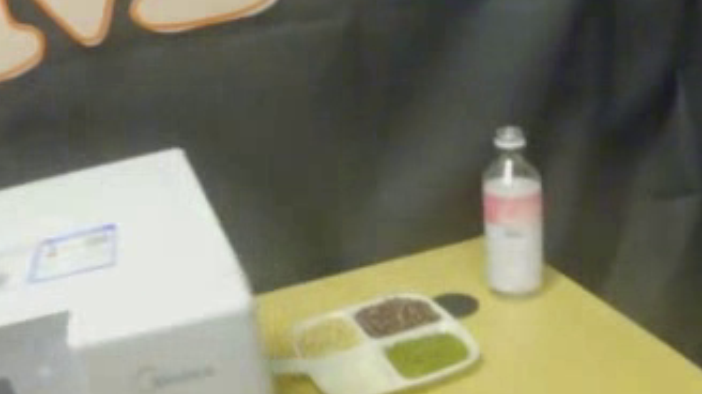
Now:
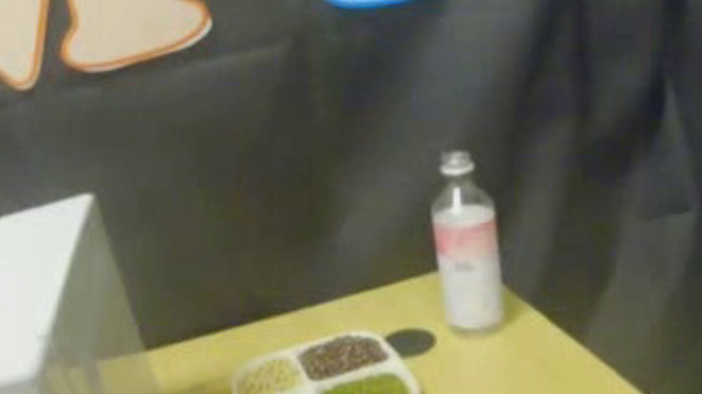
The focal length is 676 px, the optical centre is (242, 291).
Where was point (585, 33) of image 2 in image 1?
[612, 27]
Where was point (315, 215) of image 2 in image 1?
[357, 183]
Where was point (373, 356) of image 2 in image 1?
[427, 317]
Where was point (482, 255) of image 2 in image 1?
[529, 225]
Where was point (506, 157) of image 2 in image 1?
[538, 136]
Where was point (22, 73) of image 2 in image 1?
[90, 30]
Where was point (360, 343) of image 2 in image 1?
[411, 305]
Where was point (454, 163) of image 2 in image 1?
[507, 137]
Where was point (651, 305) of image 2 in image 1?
[655, 282]
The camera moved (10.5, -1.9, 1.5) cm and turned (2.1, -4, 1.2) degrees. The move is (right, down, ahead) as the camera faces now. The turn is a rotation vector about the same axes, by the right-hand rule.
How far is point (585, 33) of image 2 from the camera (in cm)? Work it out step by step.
Same point in image 1: (612, 27)
Lens distortion: too large to triangulate
Depth ≈ 66.3 cm
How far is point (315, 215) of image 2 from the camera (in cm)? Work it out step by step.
Same point in image 1: (357, 183)
Lens distortion: too large to triangulate
Depth ≈ 72.6 cm
